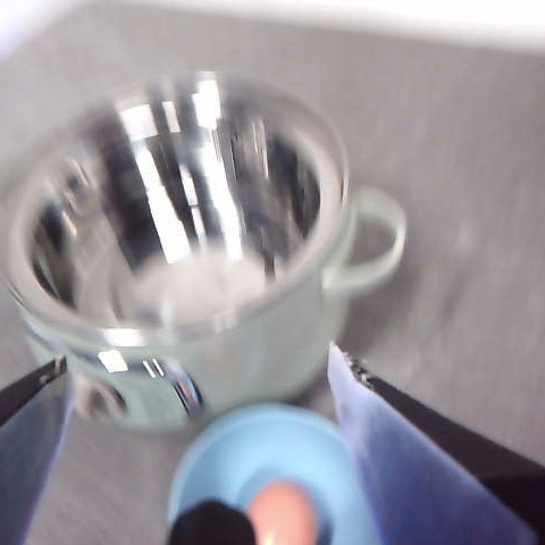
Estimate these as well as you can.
1. Looking at the image, is the egg @ 285,512 situated on the gripper's left or right?
Right.
2. Would a 25 cm advance of the TCP along its approach vector fall short of the egg @ 285,512? True or false?
False.
